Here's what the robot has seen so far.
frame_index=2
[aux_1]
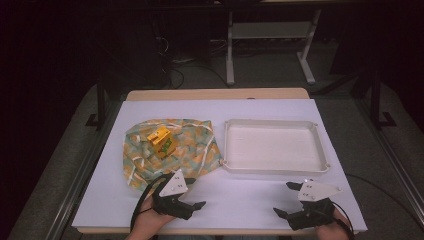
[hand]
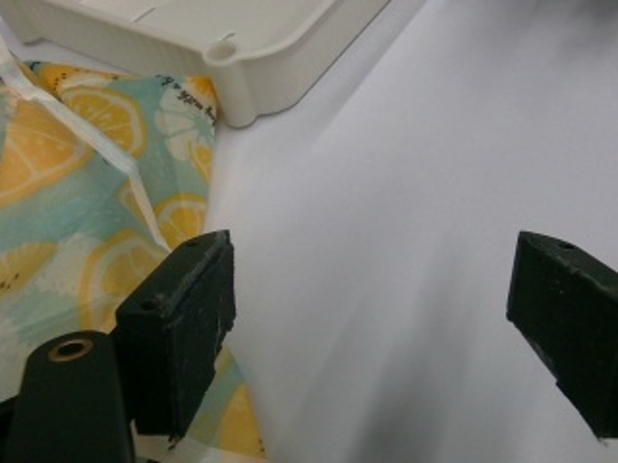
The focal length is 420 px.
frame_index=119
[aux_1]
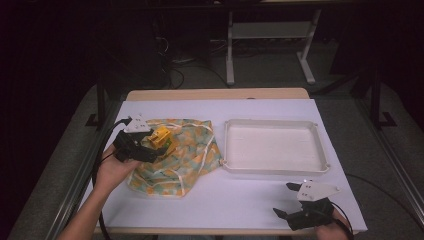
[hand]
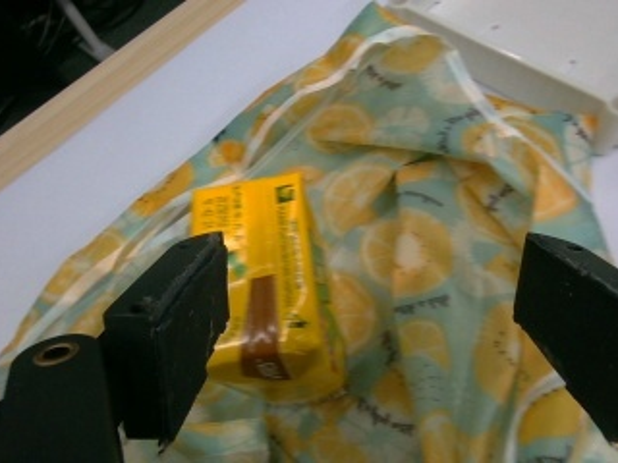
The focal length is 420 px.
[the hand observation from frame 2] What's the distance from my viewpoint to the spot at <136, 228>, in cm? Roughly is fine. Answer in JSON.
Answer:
{"value_cm": 13}
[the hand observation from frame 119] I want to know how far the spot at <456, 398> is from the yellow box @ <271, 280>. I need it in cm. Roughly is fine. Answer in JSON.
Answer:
{"value_cm": 10}
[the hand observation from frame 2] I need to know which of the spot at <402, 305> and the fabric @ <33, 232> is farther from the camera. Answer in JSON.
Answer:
{"value": "spot at <402, 305>"}
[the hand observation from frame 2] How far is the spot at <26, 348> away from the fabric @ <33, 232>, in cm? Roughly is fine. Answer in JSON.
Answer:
{"value_cm": 4}
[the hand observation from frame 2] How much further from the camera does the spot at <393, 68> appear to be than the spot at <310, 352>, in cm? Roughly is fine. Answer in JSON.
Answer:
{"value_cm": 8}
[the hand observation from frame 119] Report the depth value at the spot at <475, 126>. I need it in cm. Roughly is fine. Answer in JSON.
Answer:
{"value_cm": 21}
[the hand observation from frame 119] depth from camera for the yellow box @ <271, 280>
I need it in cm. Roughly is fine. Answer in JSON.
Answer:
{"value_cm": 13}
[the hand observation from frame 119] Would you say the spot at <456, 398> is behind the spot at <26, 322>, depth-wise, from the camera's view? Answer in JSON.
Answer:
{"value": false}
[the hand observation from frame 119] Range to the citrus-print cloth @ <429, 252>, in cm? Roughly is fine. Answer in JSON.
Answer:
{"value_cm": 20}
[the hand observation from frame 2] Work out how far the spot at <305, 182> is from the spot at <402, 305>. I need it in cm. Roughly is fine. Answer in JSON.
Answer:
{"value_cm": 7}
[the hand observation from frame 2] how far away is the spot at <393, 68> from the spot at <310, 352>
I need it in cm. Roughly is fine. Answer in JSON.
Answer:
{"value_cm": 16}
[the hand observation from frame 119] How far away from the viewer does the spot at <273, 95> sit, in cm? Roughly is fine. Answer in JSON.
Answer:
{"value_cm": 25}
